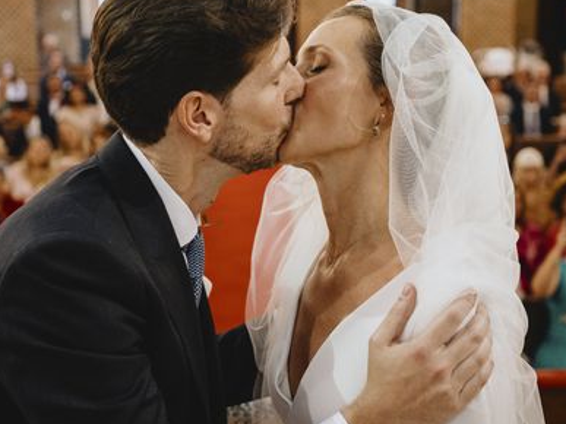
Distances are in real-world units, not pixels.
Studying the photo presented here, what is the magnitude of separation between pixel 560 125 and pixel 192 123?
985 cm

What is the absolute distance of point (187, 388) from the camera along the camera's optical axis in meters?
1.73

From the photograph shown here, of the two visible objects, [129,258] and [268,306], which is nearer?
[129,258]

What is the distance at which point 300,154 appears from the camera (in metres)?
2.13

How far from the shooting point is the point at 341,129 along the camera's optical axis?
214cm

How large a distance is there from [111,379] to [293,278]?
3.40 ft

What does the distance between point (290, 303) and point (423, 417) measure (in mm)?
730

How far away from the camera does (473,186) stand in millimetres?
2159

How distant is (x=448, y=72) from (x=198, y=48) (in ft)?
2.37

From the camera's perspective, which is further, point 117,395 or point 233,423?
point 233,423

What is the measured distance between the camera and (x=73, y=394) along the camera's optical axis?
5.02 feet

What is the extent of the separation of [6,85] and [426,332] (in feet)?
45.8

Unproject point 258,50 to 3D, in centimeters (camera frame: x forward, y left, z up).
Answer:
(177, 4, 29)

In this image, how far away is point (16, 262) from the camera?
1548mm

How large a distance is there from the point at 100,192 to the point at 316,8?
57.1ft

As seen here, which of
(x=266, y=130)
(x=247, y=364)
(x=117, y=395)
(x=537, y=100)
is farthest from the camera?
(x=537, y=100)

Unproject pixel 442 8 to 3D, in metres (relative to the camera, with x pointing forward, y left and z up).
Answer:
(19.61, -3.13, 4.00)

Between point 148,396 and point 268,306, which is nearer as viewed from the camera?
point 148,396

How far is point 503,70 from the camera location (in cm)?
1669

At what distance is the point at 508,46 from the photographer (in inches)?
723

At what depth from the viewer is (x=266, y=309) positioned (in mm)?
2630

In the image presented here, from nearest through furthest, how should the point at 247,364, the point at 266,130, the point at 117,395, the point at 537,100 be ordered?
the point at 117,395, the point at 266,130, the point at 247,364, the point at 537,100

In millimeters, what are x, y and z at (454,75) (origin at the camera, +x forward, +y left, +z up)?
(2203, -377, 301)
